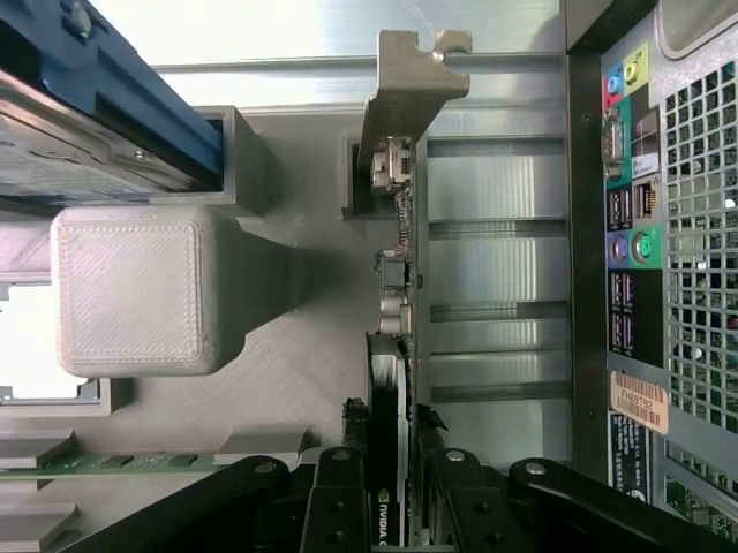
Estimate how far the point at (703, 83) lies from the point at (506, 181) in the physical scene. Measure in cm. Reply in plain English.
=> The point at (506, 181) and the point at (703, 83) are 8.9 centimeters apart.
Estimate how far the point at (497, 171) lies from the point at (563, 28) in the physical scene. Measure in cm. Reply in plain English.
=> The point at (563, 28) and the point at (497, 171) are 7.4 centimeters apart.
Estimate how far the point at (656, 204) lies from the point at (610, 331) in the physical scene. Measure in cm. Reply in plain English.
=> The point at (610, 331) and the point at (656, 204) are 6.2 centimeters apart.
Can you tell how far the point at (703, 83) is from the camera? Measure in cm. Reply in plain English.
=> The point at (703, 83) lies at roughly 14.3 centimeters from the camera.
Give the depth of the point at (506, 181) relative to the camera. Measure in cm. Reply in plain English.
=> The camera is separated from the point at (506, 181) by 22.1 centimeters.
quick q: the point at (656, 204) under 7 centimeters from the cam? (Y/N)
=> N
